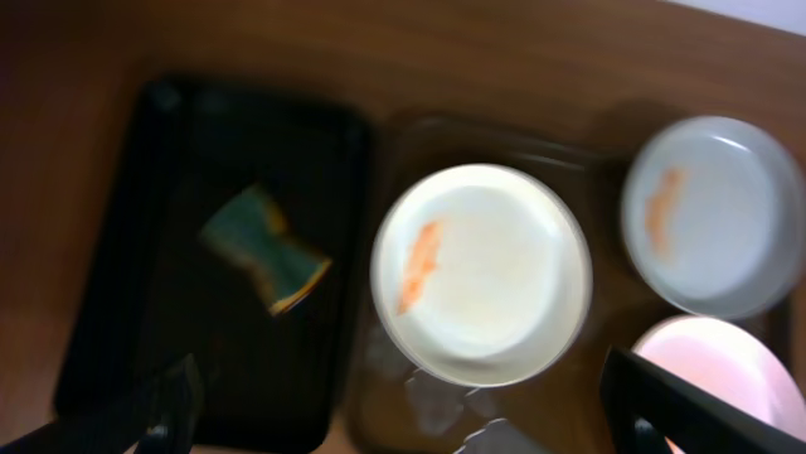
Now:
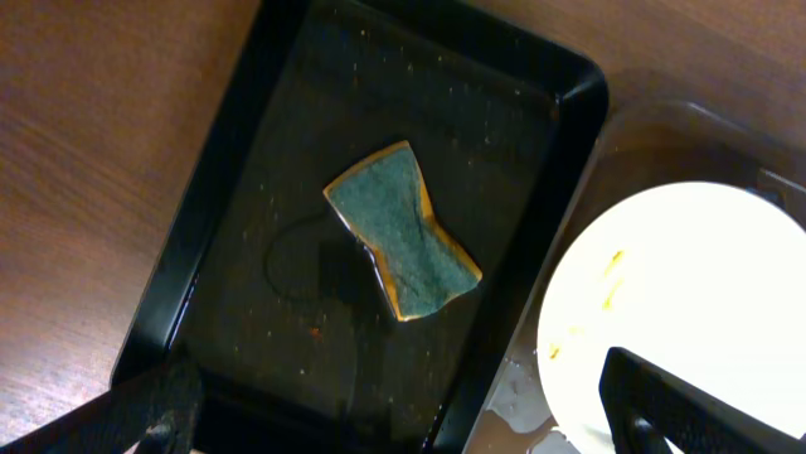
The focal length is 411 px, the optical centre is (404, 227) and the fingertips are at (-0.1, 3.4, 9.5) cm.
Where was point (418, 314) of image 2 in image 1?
[287, 298]
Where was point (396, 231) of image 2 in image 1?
[256, 246]
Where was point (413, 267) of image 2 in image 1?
[277, 268]
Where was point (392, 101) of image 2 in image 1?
[242, 161]
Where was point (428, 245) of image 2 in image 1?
[284, 250]
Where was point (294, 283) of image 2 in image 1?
[190, 300]
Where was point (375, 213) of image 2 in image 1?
[239, 237]
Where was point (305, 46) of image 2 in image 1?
[171, 141]
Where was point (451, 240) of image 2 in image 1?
[305, 244]
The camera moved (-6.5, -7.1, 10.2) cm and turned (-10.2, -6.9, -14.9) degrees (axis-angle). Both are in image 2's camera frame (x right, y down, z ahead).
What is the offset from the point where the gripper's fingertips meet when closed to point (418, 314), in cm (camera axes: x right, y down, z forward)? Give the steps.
Match in image 1: (287, 298)
Lens distortion: small
Corrected for the turn = (287, 298) rotated by (10.2, 6.9, 14.9) degrees = (335, 199)
Parallax in y = 199 - 314 = -115 px
Pixels from centre = 199 - 227 = -28 px
Depth = (focal length · move down - pixels from centre · move ahead) / parallax = (411 · (-7.1) - (-28) · 10.2) / (-115) = (-2918.1 - (-285.6)) / (-115) = -2632.5 / (-115) = 22.9 cm
Right of the camera = (x - centre x) · depth / focal length = (418 - 404) · 22.9 / 411 = 0.8 cm
Down from the camera = (y - centre y) · depth / focal length = (314 - 227) · 22.9 / 411 = 4.8 cm
Offset = (right, down, depth) - fingertips = (0.8, 4.8, 22.9) - (-0.1, 3.4, 9.5) = (0.9, 1.4, 13.4) cm
Between the fingers? no
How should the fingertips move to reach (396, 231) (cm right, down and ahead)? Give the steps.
Match in image 1: (256, 246)
Lens distortion: small
Corrected for the turn = (256, 246) rotated by (10.2, 6.9, 14.9) degrees = (317, 142)
Parallax in y = 142 - 231 = -89 px
Pixels from centre = 142 - 227 = -85 px
Depth = (focal length · move down - pixels from centre · move ahead) / parallax = (411 · (-7.1) - (-85) · 10.2) / (-89) = (-2918.1 - (-867)) / (-89) = -2051.1 / (-89) = 23.0 cm
Right of the camera = (x - centre x) · depth / focal length = (396 - 404) · 23.0 / 411 = -0.4 cm
Down from the camera = (y - centre y) · depth / focal length = (231 - 227) · 23.0 / 411 = 0.2 cm
Offset = (right, down, depth) - fingertips = (-0.4, 0.2, 23.0) - (-0.1, 3.4, 9.5) = (-0.3, -3.2, 13.5) cm
Between the fingers? no
